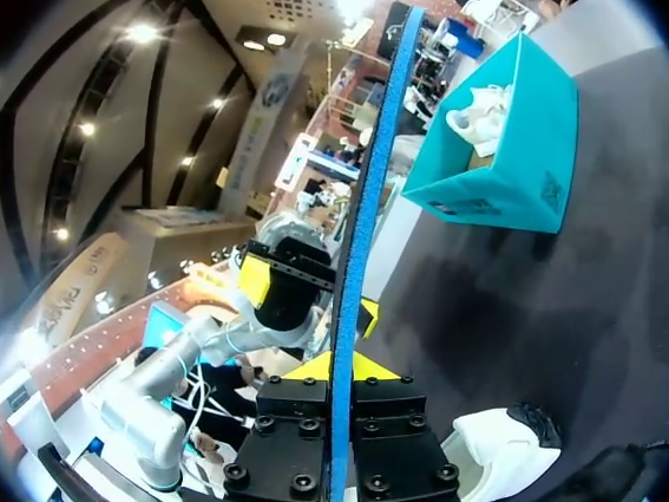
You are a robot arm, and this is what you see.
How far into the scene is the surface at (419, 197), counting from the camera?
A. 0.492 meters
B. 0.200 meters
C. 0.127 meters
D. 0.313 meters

A

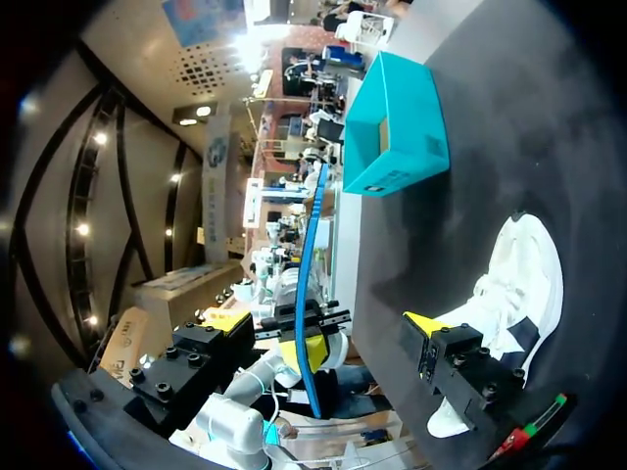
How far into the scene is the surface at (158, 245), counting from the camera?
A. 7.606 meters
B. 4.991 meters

B

